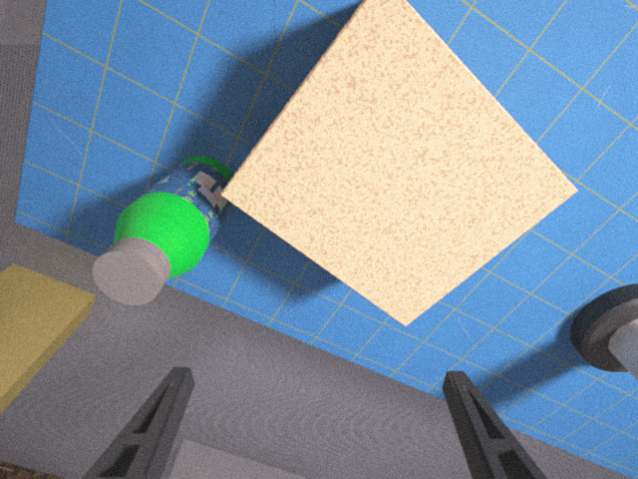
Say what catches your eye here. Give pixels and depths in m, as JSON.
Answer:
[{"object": "box", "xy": [396, 166], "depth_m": 0.175}, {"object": "bottle", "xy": [164, 232], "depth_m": 0.175}]

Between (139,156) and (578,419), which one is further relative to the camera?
(578,419)

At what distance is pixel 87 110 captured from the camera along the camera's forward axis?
0.24 m

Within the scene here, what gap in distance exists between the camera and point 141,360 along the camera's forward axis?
168.1 centimetres

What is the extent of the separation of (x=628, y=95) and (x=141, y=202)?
1.017 feet

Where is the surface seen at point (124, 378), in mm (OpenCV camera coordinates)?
(-964, 688, 1743)

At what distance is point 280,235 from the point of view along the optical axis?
0.19 meters

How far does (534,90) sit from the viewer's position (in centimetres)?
23.2

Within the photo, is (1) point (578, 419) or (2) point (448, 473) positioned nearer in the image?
(1) point (578, 419)

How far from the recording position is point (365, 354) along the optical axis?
0.35 metres

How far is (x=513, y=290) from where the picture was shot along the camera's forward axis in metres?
0.31

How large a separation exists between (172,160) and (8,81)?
4.195ft

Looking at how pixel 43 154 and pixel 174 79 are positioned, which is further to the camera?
pixel 43 154

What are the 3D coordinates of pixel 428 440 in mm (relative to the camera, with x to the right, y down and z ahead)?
(602, 1108, 1943)

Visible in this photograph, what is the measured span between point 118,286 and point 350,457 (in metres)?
2.26

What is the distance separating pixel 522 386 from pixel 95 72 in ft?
1.53

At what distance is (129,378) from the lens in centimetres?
174.2

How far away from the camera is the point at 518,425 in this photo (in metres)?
0.40
